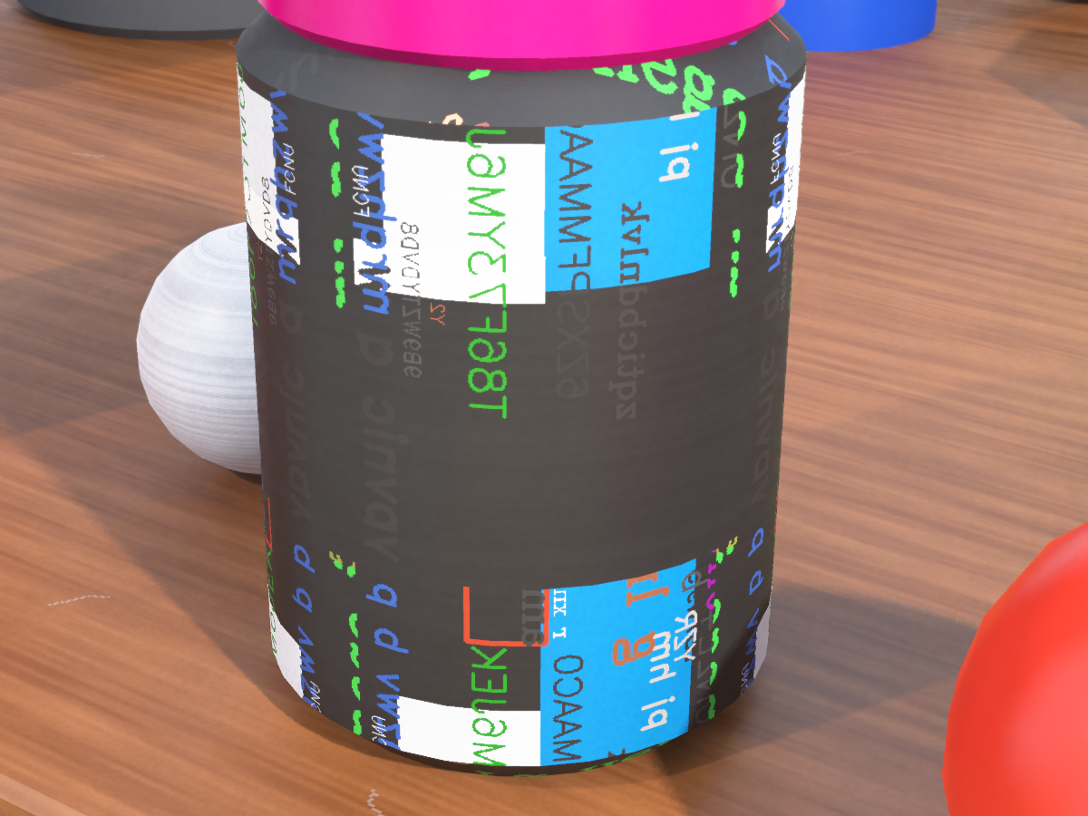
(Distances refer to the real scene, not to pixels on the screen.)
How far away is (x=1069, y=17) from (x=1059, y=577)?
455 millimetres

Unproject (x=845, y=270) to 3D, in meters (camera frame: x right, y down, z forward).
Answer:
(0.065, -0.030, 0.434)

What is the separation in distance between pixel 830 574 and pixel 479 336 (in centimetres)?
10.4

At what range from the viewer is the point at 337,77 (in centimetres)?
23.1

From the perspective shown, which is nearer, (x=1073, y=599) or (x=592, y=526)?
(x=1073, y=599)

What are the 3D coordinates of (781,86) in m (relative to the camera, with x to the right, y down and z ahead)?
(0.028, -0.038, 0.240)

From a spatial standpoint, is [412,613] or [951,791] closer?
[951,791]

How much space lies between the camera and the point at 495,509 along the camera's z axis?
244 mm

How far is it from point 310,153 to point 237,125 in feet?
0.975

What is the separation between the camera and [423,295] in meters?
0.234

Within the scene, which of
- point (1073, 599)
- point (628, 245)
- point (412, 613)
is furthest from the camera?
point (412, 613)

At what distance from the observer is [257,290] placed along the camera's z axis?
10.10 inches

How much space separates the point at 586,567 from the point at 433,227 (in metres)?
0.048

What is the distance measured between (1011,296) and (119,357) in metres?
0.184

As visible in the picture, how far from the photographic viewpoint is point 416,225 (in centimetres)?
23.0

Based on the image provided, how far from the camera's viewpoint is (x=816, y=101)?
54.7 cm

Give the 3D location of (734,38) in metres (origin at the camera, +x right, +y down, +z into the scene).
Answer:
(0.022, -0.043, 0.236)

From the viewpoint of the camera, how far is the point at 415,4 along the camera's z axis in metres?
0.222

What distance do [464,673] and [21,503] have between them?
114 millimetres

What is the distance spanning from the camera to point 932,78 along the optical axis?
1.862 feet

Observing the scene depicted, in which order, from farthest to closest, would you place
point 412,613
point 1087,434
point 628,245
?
point 1087,434 > point 412,613 > point 628,245

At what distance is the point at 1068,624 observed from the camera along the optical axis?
0.670ft

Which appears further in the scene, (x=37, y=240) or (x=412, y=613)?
(x=37, y=240)
